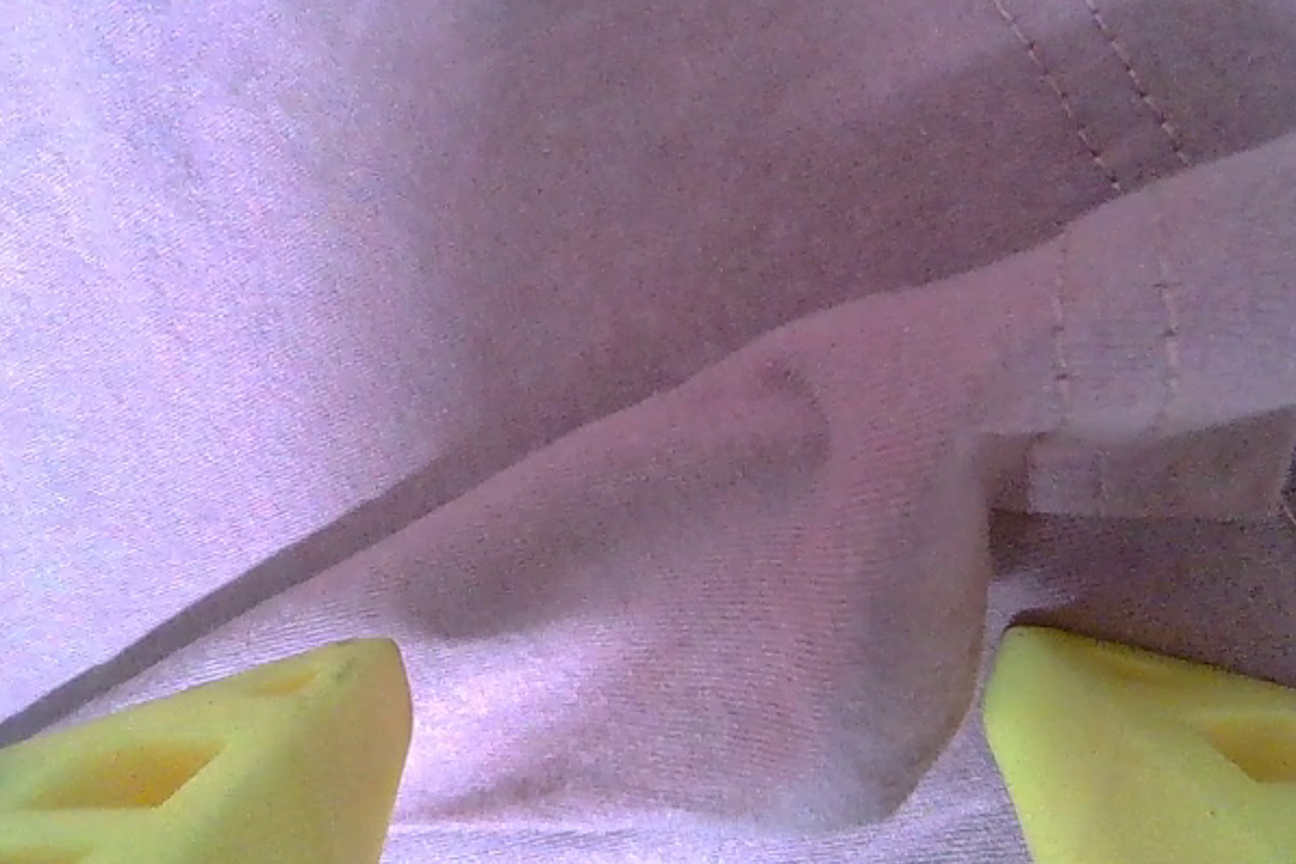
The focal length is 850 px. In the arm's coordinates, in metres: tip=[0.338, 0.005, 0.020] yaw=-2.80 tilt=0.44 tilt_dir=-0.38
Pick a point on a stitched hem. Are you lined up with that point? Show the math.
Stitched hem: at (1106, 72)
Going straight down, the gripper lands at: (709, 674)
Error right in the image ≈ 0.037 m
Error up in the image ≈ 0.063 m
Image right, in the arm's axes = (cos(yaw), sin(yaw)) = (cos(-2.80), sin(-2.80)) = (-0.942, -0.335)
Image up, in the arm's axes = (-sin(yaw), cos(yaw)) = (0.335, -0.942)
Move = error right * image right + error up * image up = 0.037 * (-0.942, -0.335) + 0.063 * (0.335, -0.942) = (-0.014, -0.072) m
Goal = tip + move = (0.338, 0.005) + (-0.014, -0.072) = (0.324, -0.067) m
Length of the move = sqrt((-0.014)^2 + (-0.072)^2) = 0.073 m
Lined up (within 0.02 m)? 0.073 >= 0.02, so no
